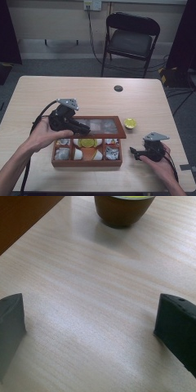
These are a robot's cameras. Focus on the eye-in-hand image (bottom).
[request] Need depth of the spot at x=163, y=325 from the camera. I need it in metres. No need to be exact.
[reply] That's 0.09m.
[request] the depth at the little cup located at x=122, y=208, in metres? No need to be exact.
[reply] Looks like 0.12m.
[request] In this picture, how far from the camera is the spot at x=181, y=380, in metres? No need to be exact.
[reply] The depth is 0.10m.
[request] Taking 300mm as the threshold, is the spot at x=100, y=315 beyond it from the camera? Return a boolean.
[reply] false
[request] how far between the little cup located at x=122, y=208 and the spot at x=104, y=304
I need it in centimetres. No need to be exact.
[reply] 6cm
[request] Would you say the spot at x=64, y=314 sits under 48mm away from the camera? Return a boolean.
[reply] false
